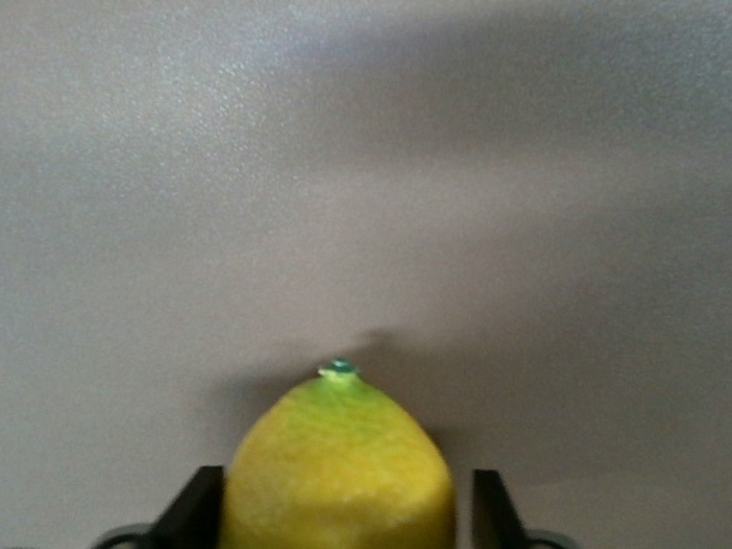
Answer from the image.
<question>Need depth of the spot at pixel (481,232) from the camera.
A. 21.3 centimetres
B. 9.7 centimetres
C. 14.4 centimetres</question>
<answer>C</answer>
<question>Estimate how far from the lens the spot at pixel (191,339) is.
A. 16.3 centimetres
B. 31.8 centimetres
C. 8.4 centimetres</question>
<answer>A</answer>
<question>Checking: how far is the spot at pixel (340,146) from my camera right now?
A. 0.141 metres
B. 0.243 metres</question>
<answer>A</answer>
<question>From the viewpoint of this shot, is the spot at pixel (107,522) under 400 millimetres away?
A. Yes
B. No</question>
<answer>A</answer>
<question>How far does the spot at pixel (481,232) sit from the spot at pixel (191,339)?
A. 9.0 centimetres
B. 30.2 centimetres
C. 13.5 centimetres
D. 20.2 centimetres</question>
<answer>A</answer>
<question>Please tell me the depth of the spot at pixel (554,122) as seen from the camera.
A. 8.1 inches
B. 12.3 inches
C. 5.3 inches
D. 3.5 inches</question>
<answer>C</answer>
